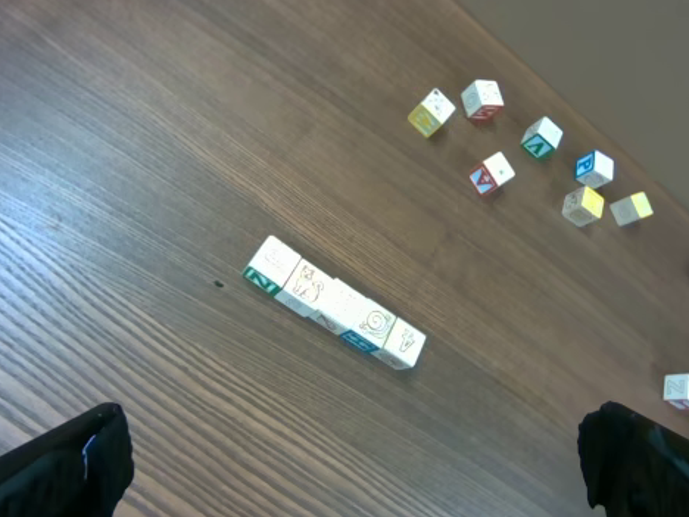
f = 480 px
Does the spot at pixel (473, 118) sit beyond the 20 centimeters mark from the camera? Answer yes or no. Yes
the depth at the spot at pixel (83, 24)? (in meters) Its depth is about 0.383 meters.
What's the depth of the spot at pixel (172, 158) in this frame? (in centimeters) I'd say 37.9 centimeters.
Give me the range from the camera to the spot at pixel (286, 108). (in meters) The camera is 0.432 meters from the spot at pixel (286, 108).
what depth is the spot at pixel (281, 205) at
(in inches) Roughly 15.9 inches.
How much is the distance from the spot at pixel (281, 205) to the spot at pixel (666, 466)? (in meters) The distance is about 0.355 meters.
